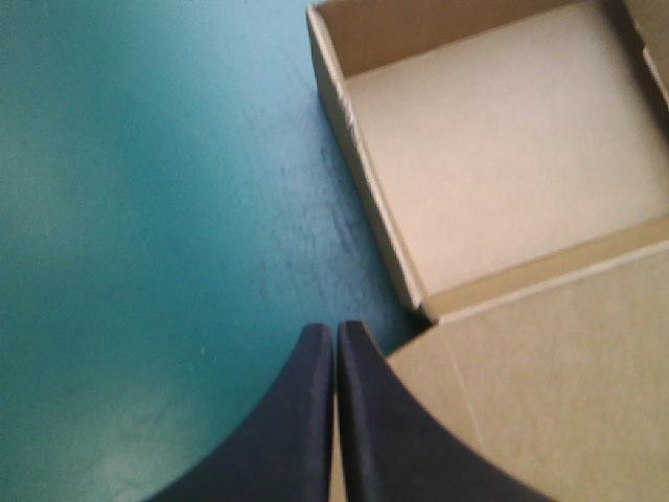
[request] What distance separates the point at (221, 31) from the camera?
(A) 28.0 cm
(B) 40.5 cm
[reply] (B)
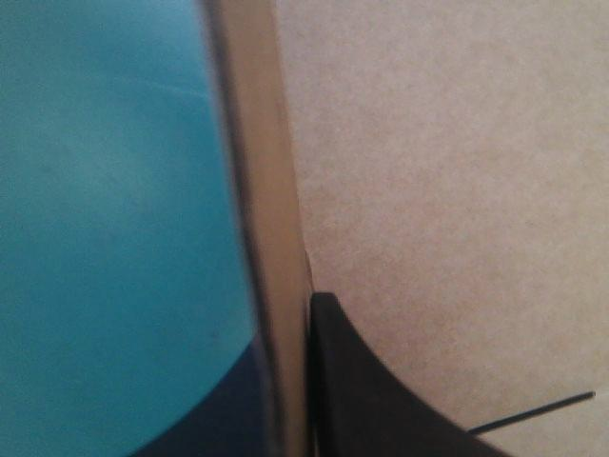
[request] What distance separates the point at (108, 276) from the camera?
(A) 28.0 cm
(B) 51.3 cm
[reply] (A)
